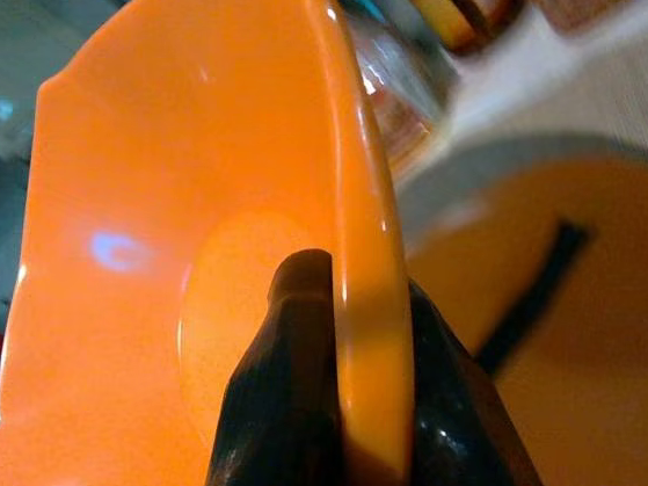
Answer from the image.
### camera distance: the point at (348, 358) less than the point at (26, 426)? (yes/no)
Yes.

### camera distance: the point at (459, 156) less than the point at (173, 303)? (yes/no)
No.

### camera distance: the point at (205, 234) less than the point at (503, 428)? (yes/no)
No.

